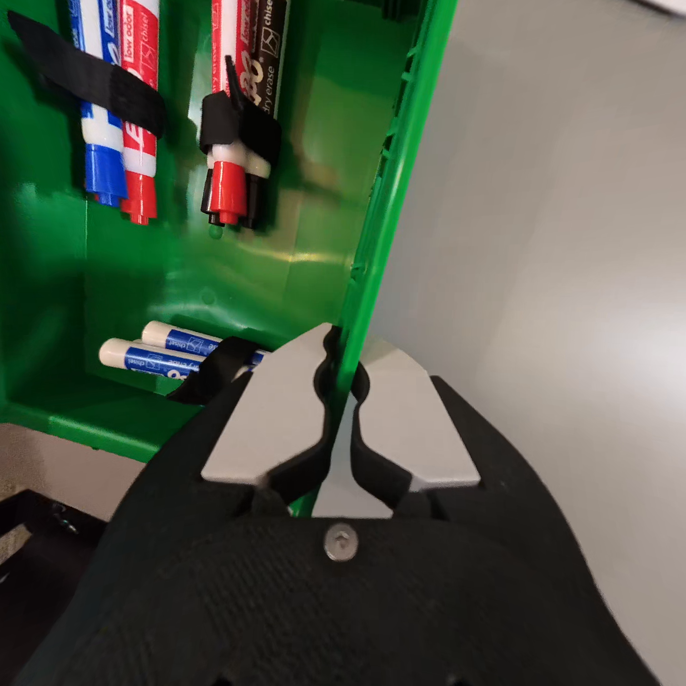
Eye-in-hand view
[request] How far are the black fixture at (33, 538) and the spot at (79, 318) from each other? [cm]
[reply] Approximately 32.0 cm.
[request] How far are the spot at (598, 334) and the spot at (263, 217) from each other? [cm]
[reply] Approximately 22.5 cm.
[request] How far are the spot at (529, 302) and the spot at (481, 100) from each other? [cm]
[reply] Approximately 11.8 cm.
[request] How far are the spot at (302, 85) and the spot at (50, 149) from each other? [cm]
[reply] Approximately 14.6 cm.
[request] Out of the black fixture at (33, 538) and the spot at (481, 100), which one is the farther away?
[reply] The black fixture at (33, 538).
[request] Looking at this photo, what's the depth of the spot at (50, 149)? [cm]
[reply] Approximately 16.2 cm.
